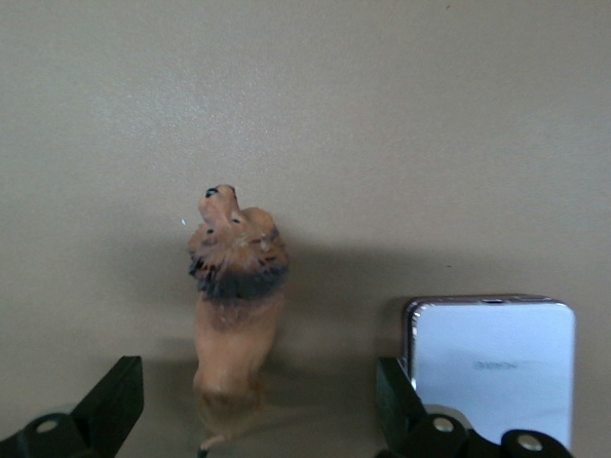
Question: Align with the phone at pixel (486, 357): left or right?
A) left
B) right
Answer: B)

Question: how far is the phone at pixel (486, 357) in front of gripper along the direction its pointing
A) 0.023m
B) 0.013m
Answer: A)

